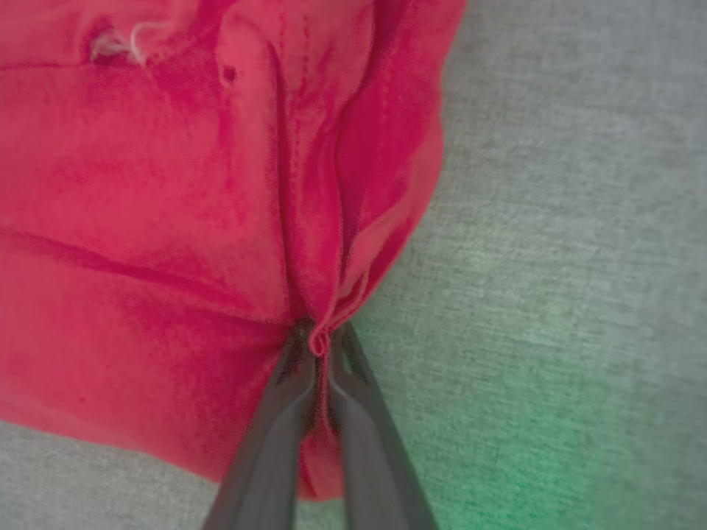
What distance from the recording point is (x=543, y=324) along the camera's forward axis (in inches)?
3.54

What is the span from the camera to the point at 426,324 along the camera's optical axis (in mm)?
93

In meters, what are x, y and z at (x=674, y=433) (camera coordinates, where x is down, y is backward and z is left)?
(0.038, -0.086, -0.071)

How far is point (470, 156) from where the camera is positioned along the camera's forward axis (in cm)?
9.1

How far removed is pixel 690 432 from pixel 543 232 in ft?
0.18

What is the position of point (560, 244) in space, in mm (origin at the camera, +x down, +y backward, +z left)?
(-5, -89, -48)

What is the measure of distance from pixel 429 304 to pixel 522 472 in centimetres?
4.5

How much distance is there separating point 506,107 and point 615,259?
0.04 metres

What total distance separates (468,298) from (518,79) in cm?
5.4

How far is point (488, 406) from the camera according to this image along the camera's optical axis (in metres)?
0.09

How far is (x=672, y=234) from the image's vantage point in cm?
8.6

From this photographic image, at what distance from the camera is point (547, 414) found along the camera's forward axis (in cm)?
8.9

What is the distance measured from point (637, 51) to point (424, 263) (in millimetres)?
69

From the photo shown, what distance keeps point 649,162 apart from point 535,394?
5.9 centimetres

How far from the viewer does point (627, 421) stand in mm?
87

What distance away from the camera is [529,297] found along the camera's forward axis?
90 millimetres

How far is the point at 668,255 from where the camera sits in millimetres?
86

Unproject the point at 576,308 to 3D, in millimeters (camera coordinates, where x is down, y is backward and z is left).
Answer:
(10, -89, -51)
